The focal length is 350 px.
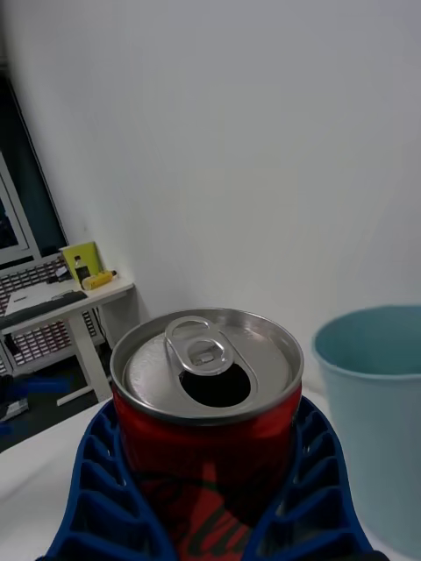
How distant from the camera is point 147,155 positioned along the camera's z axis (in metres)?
1.007

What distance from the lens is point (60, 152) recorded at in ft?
6.850

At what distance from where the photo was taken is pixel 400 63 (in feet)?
1.171

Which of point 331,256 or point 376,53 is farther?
point 331,256

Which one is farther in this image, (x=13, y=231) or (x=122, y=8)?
(x=13, y=231)

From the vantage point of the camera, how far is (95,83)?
1.189 metres

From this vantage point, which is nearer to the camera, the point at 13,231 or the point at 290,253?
the point at 290,253

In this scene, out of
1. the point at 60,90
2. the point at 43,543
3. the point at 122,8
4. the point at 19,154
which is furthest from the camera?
the point at 19,154

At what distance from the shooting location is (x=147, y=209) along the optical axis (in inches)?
45.71

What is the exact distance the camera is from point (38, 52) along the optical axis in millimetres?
1720

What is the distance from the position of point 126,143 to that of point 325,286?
2.794 feet

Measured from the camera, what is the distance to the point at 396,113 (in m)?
0.379

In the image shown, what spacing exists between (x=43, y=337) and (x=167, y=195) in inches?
111.97

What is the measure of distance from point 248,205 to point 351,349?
34.4 centimetres

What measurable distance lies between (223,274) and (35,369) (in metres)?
2.962

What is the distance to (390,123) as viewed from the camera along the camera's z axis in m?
0.387

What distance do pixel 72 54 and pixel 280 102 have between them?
1152mm

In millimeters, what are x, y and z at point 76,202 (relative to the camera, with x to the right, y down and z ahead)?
(-830, -518, 2192)

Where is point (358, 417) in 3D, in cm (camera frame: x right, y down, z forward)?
(14.8, 13.2, 33.5)

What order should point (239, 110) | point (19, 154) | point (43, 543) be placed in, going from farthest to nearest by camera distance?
point (19, 154)
point (239, 110)
point (43, 543)

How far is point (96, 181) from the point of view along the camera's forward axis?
1611 millimetres

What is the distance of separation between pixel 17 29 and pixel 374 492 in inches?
105.23

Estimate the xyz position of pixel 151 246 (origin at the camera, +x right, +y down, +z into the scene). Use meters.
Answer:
(-0.203, -0.133, 1.264)
